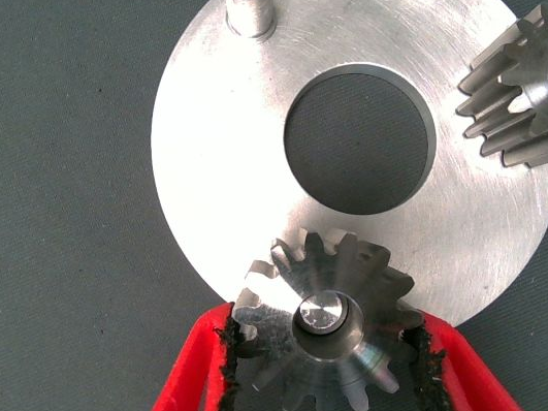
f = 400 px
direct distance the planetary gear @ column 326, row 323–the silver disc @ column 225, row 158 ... 6.5 centimeters.
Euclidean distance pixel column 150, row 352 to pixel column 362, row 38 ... 12.5 centimeters.
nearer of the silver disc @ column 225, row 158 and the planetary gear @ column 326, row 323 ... The planetary gear.
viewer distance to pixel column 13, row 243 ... 13.3 centimeters.
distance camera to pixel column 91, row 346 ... 13.0 centimeters.
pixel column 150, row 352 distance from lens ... 13.0 centimeters.
